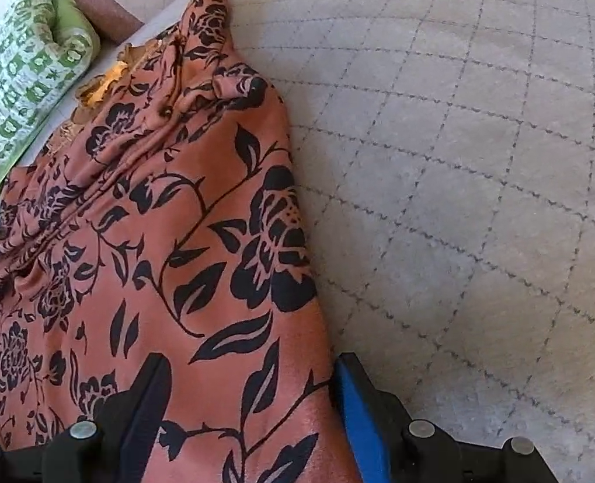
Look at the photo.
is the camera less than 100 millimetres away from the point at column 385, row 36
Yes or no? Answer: No
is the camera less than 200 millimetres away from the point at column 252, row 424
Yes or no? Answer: Yes
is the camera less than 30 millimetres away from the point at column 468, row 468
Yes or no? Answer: No
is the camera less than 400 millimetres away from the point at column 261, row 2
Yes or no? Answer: Yes
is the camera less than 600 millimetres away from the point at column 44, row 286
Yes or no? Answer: Yes
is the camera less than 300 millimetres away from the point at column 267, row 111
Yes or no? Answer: Yes
